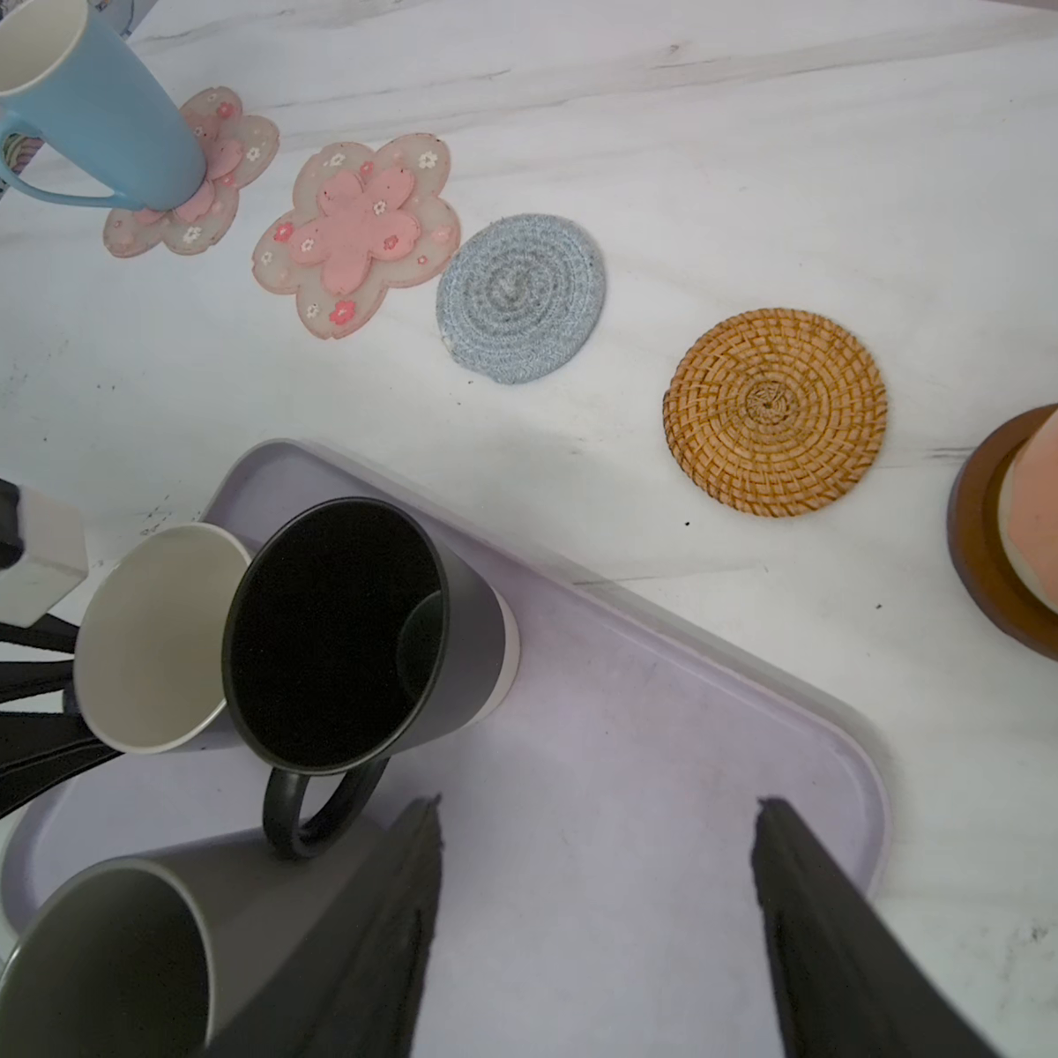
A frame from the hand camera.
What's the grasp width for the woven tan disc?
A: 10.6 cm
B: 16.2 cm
A: 10.6 cm
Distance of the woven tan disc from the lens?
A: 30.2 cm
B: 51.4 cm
A: 30.2 cm
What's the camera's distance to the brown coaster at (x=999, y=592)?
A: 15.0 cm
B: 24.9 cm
B: 24.9 cm
